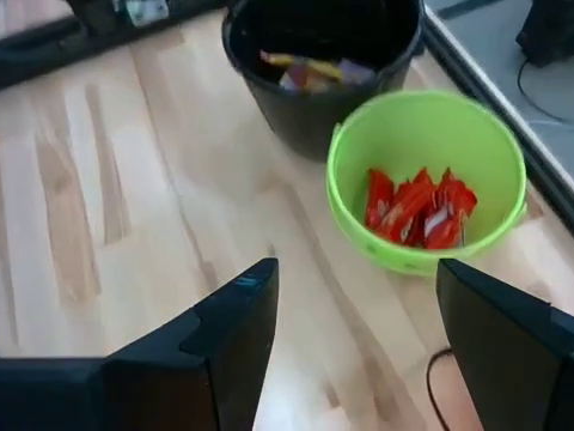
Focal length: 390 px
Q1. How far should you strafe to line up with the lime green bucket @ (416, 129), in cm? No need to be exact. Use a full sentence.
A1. The off-center distance of the lime green bucket @ (416, 129) from the gripper centerline is 7 centimeters to the right.

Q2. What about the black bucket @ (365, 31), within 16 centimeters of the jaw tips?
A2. no

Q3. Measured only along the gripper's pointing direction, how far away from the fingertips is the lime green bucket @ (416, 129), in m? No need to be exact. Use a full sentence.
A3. The along-axis distance from the fingertips to the lime green bucket @ (416, 129) works out to 0.27 meters.

